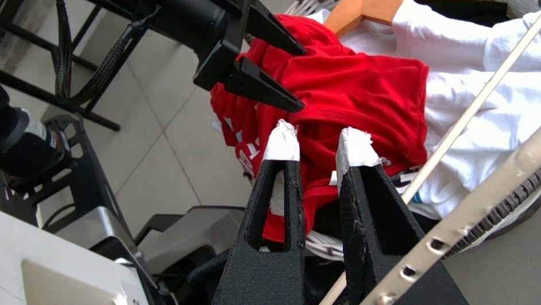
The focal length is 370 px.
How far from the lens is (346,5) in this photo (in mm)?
436

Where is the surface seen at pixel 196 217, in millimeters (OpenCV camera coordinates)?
(-131, 115, 670)

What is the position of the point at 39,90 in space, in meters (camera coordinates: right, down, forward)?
(-0.732, -0.198, 1.209)

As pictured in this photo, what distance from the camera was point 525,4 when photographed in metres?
0.33

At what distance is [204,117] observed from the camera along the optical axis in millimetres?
1079

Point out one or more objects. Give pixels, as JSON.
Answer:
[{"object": "light wooden hanger", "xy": [365, 2]}]

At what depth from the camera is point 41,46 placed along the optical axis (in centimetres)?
139.6

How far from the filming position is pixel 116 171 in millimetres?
1310

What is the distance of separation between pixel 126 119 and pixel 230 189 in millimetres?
602

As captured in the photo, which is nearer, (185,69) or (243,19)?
(243,19)

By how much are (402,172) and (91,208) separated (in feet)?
1.58

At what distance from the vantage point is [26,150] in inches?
23.92

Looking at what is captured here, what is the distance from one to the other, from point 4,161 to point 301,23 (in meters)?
0.51

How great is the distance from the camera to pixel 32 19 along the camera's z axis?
138.9 centimetres

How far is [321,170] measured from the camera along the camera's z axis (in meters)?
0.36

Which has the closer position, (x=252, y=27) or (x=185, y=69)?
(x=252, y=27)

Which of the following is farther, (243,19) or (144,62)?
(144,62)

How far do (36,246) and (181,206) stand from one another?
73.3 cm
